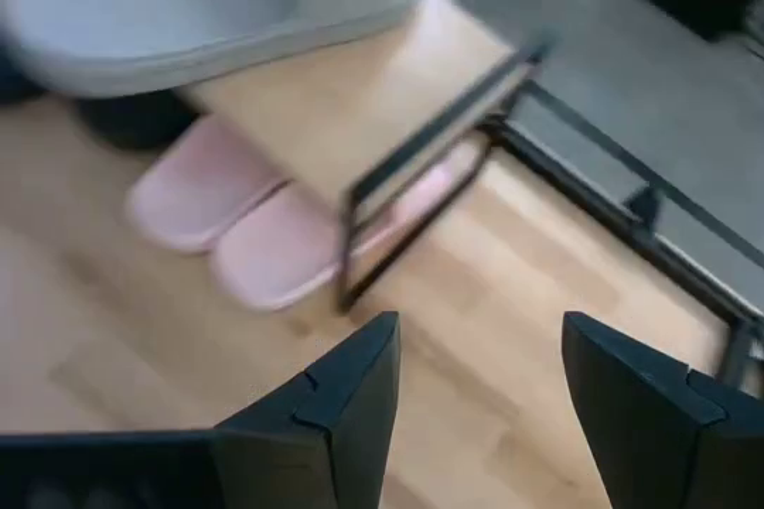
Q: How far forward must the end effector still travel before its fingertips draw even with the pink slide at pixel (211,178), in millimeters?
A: 276
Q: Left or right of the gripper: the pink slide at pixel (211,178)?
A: left
